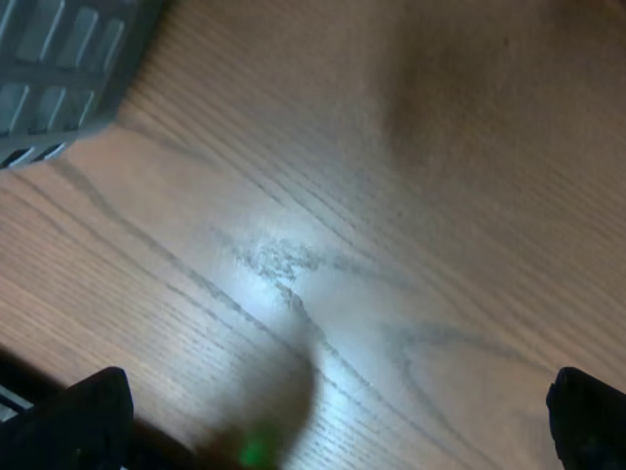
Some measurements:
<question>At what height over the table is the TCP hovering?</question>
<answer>approx. 16.8 cm</answer>
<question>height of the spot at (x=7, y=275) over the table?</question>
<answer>approx. 0.0 cm</answer>
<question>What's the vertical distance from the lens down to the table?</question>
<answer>approx. 25.3 cm</answer>
